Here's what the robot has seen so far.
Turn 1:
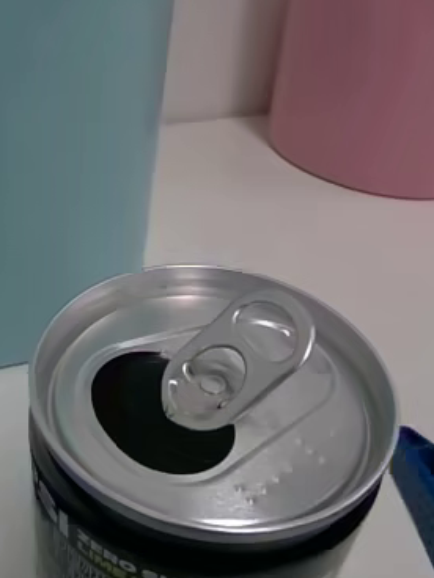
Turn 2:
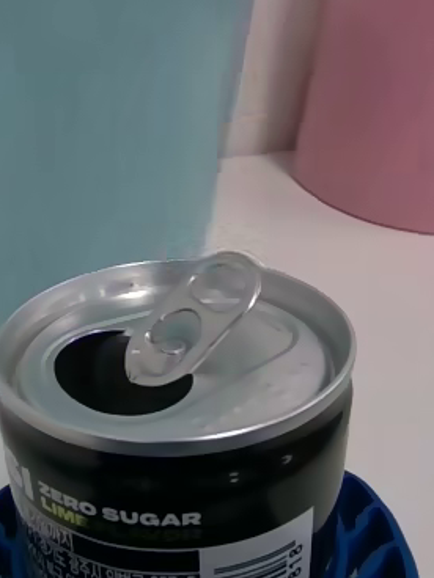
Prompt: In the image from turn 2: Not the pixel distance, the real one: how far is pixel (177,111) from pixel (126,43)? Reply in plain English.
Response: That's roughly 32 mm.

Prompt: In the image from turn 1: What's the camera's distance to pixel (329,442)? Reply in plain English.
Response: 86 mm.

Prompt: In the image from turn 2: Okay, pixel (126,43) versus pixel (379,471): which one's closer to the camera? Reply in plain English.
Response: Pixel (126,43) is closer to the camera.

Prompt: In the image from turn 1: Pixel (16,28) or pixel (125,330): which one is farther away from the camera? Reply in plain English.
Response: That's pixel (16,28).

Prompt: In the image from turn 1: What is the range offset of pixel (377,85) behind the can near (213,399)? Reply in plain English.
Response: About 267 mm.

